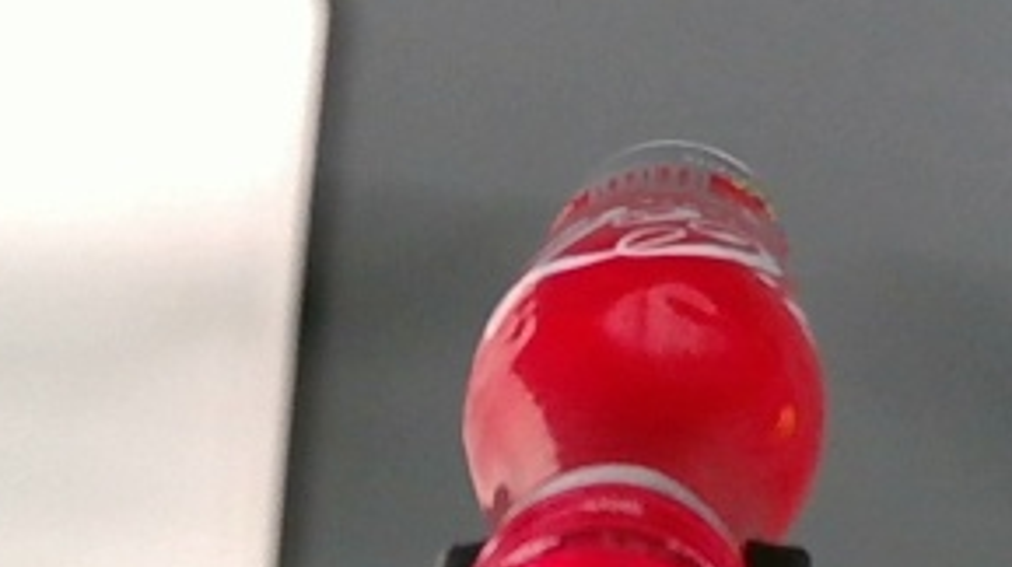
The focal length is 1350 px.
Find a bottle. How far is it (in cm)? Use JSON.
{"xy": [649, 383], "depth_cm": 17.7}
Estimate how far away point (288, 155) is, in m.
0.443
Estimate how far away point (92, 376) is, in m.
0.449
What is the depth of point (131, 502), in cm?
45.3
